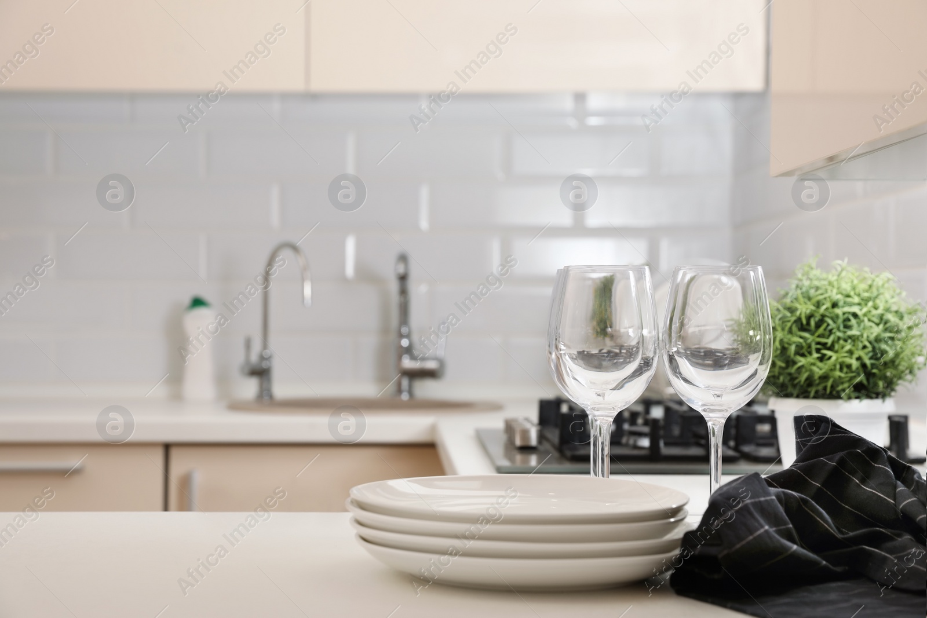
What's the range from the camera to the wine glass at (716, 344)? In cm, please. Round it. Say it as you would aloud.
One hundred eleven centimetres

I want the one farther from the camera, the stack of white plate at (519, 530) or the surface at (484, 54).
The surface at (484, 54)

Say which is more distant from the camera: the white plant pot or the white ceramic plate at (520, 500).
The white plant pot

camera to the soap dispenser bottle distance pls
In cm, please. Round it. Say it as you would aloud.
Two hundred sixty-one centimetres

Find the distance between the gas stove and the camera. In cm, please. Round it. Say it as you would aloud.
One hundred eighty-four centimetres

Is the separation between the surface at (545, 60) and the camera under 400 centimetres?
Yes

